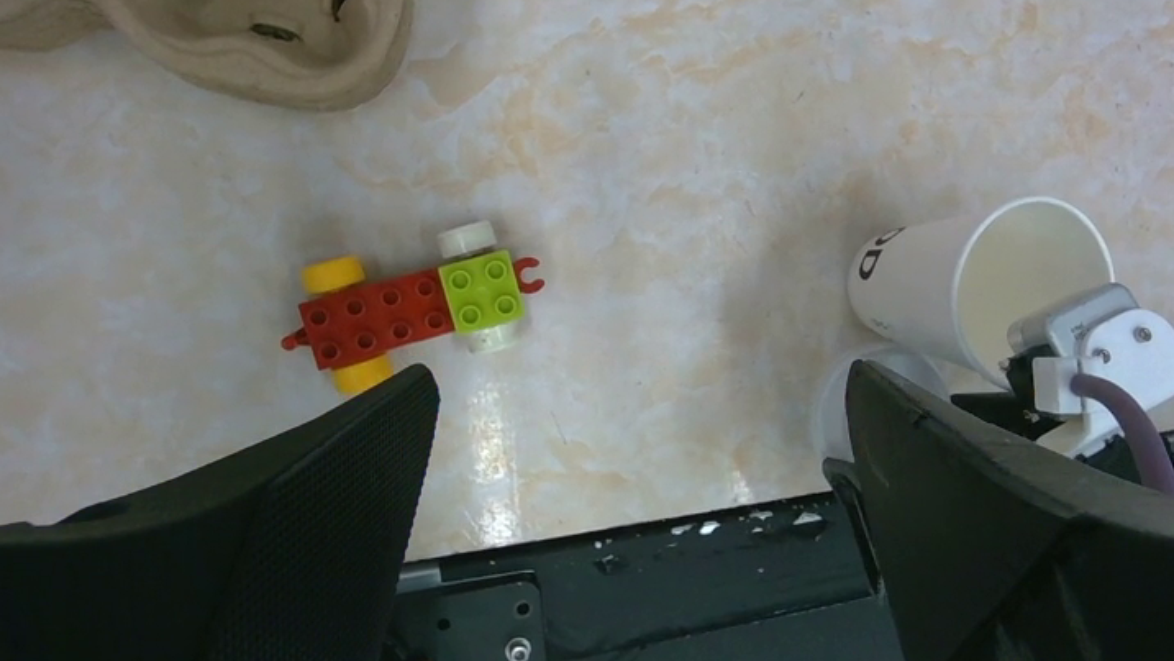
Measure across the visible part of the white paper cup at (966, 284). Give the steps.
Real size ≈ 9.4 cm
Opposite edges: (907, 345), (1050, 199)
Size in pixels = √((1050 - 907)² + (345 - 199)²) = 204 px
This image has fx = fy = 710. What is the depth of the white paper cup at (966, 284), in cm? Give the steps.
Distance from the camera = focal length × real size / size in pixels = 710 × 9.4 / 204 = 32.7 cm
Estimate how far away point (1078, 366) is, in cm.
24.9
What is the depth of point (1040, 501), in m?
0.08
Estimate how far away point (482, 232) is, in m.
0.34
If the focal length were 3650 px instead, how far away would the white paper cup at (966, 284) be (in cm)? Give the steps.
Distance from the camera = focal length × real size / size in pixels = 3650 × 9.4 / 204 = 168.2 cm
